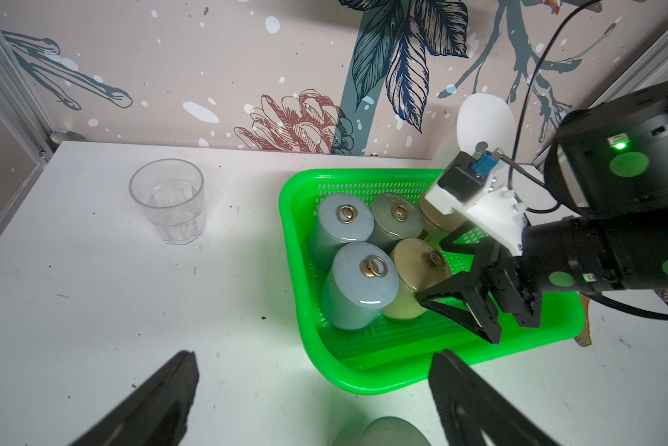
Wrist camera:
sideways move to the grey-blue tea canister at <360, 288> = right 4.7 cm
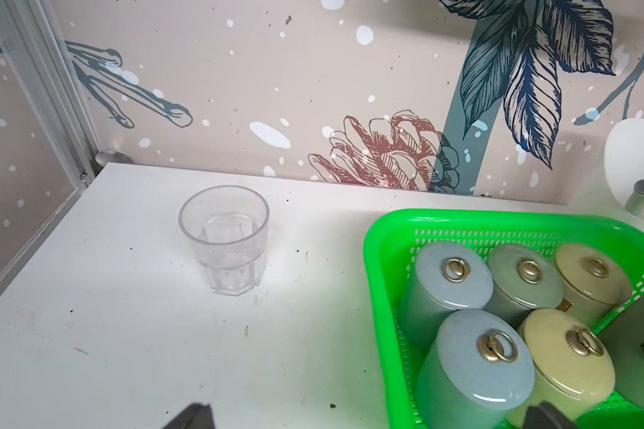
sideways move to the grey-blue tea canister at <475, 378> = right 7.5 cm
